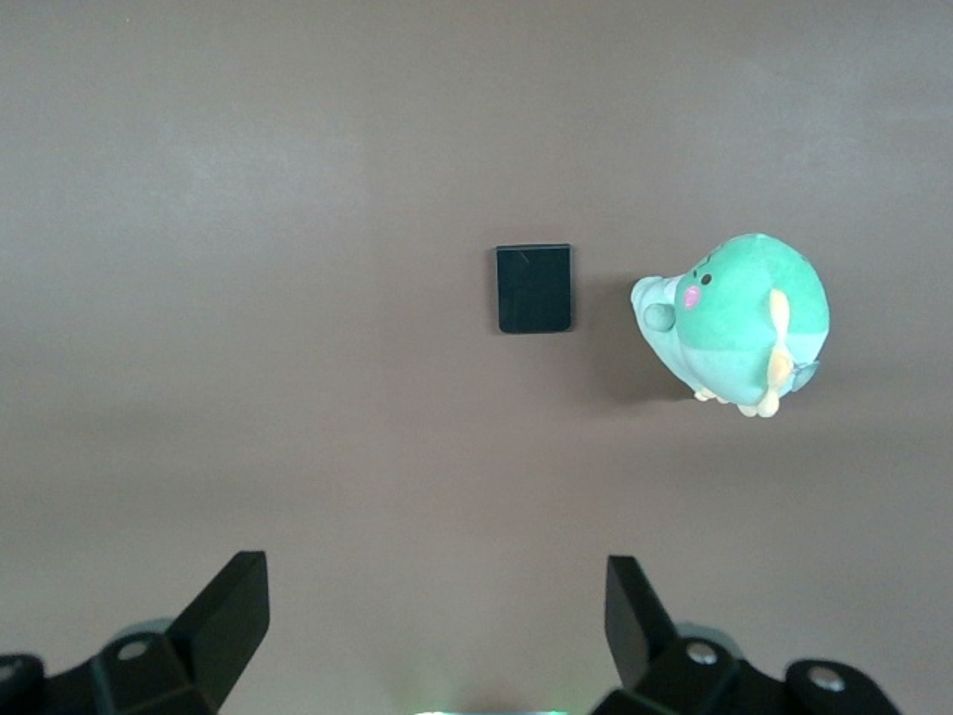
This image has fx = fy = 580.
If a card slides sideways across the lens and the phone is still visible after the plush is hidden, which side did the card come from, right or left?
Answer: Right.
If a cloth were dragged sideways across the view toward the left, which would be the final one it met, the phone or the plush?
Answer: The phone.
